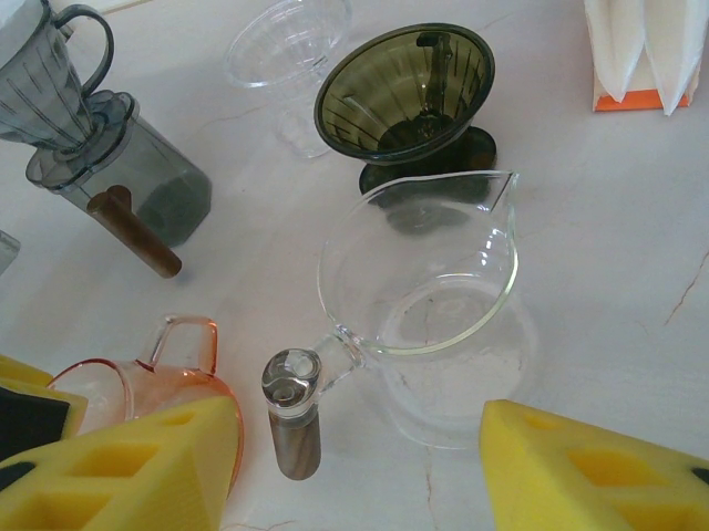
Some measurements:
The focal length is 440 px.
distance camera point (328, 196)
Report lengths in centimeters. Answer in a sentence.
Answer: From the viewpoint of this photo, point (328, 196) is 34.1 cm away.
Along the viewing direction, how far away is the filters at (643, 38), in centimeters? Tell me briefly.
Answer: The filters at (643, 38) sit 25.1 cm from the camera.
I need to know which of the dark dripper at (404, 93) and point (602, 471) is farther from the camera. Answer in a sentence.
Answer: Of the dark dripper at (404, 93) and point (602, 471), the camera is farther from the dark dripper at (404, 93).
Estimate how far from the lens point (623, 186) is. Report lengths in centimeters. Answer in a sentence.
Answer: Relative to the camera, point (623, 186) sits at a depth of 26.1 cm.
Which one is more distant from the lens: point (548, 398) or point (599, 461)? Answer in a sentence.
Answer: As for point (548, 398) and point (599, 461), the farther away is point (548, 398).
